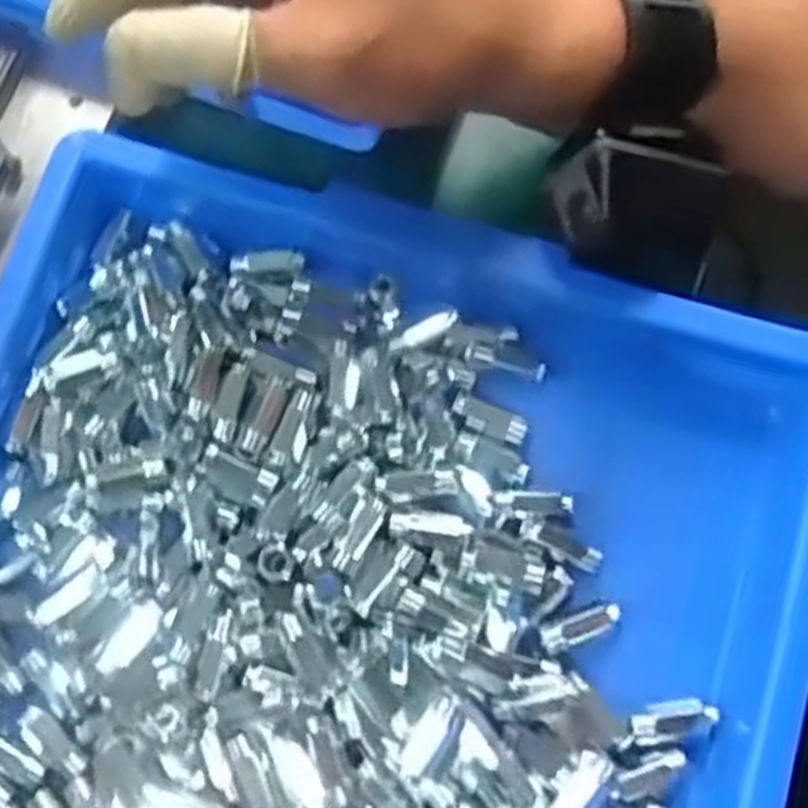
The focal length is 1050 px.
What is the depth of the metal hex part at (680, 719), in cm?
34.2
